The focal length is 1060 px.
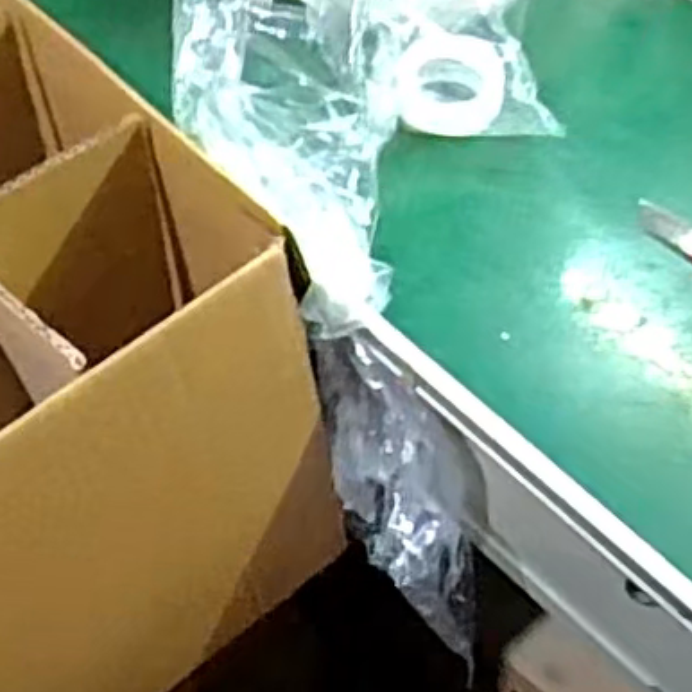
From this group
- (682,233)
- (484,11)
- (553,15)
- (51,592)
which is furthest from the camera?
(553,15)

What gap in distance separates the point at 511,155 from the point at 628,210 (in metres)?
0.078

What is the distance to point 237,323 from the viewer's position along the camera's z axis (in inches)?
18.87

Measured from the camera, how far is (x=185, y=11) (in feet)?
1.969

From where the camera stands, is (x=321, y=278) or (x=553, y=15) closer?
(x=321, y=278)

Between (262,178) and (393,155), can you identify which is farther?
(393,155)

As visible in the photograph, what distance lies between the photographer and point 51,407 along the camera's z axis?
0.434 meters

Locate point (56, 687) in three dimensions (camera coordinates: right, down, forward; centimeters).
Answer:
(-14.4, 16.9, 50.7)

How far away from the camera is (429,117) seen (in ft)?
2.057

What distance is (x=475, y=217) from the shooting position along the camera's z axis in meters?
0.609

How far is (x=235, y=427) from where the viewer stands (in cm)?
51.2

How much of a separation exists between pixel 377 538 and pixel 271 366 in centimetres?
15.8

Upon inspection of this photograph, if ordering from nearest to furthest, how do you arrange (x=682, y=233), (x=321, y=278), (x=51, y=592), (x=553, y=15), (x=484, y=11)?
(x=51, y=592) → (x=321, y=278) → (x=682, y=233) → (x=484, y=11) → (x=553, y=15)

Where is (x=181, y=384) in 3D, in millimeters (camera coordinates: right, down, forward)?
(-73, 18, 474)

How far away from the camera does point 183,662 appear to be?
0.580 m

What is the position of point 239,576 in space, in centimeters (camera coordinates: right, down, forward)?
(-5.9, 12.7, 57.2)

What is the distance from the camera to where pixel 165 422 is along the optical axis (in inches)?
18.83

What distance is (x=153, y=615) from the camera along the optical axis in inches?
21.07

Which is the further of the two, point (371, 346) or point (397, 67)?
point (397, 67)

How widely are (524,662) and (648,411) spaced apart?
596 millimetres

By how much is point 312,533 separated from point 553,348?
0.170m

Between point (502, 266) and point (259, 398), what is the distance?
163mm

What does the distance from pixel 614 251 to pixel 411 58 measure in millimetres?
165
